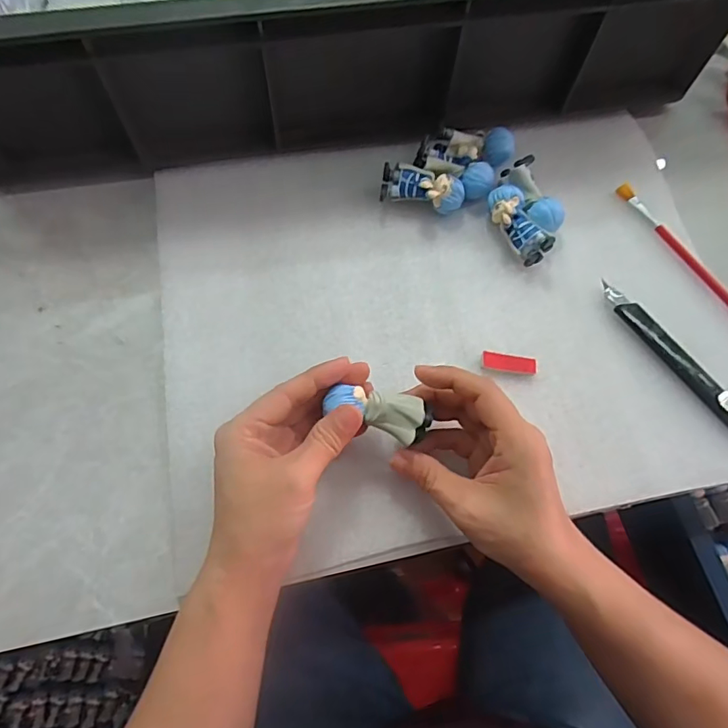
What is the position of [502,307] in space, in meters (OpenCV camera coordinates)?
(0.102, -0.041, 0.376)

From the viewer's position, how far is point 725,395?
0.348 meters

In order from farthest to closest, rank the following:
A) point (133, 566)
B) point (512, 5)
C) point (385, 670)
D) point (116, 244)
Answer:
point (385, 670), point (116, 244), point (512, 5), point (133, 566)

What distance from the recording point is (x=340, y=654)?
0.469 m

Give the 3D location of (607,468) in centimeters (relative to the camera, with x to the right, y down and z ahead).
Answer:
(15.9, 6.8, 33.4)

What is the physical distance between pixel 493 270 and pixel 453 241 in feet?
0.127

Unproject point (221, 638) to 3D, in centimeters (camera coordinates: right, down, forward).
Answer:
(-6.9, 13.3, 24.8)

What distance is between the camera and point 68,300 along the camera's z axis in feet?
1.201

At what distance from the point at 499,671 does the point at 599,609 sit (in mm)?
274

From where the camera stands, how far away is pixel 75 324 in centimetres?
35.8

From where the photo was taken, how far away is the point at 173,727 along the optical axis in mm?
237

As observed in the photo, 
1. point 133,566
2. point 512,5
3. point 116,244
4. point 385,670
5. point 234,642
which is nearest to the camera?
point 234,642

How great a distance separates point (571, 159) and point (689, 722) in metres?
0.391

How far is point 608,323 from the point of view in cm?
37.3

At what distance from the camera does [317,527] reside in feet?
1.023

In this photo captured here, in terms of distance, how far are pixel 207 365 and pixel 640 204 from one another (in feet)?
1.166

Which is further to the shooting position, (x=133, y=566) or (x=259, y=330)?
(x=259, y=330)

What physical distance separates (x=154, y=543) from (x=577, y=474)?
26.8 centimetres

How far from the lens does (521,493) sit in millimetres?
269

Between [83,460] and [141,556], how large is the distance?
74 millimetres

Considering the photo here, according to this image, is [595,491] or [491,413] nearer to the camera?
[491,413]

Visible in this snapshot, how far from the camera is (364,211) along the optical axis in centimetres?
40.3

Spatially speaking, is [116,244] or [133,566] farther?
[116,244]
